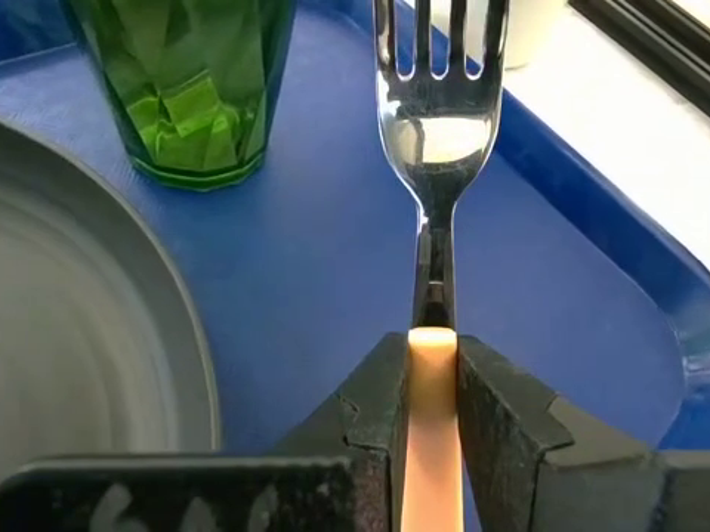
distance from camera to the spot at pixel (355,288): 19.8 centimeters.
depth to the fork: 11.5 centimeters.
